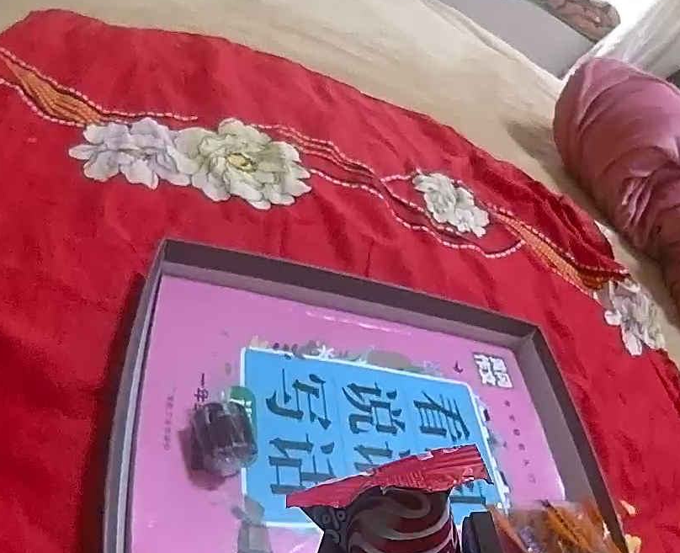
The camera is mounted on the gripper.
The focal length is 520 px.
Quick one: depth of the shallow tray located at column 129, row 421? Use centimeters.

23.6

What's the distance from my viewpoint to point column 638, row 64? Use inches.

100.8

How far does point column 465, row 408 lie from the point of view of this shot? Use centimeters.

34.6

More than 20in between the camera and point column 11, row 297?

No

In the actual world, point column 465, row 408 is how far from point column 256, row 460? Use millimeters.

160

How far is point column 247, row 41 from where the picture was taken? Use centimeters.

66.5

